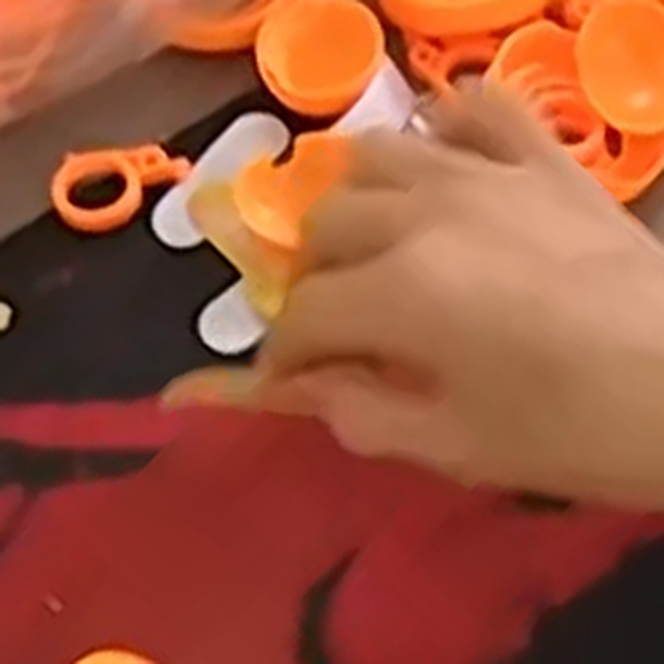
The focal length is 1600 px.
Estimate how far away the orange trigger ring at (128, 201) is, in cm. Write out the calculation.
Opposite edges: (49, 185), (190, 170)
Real span ≈ 4.0 cm
Apparent span = √((190 - 49)² + (185 - 170)²) = 142 px
Distance = focal length · real span / apparent span = 1600 · 4.0 / 142 = 45.1 cm
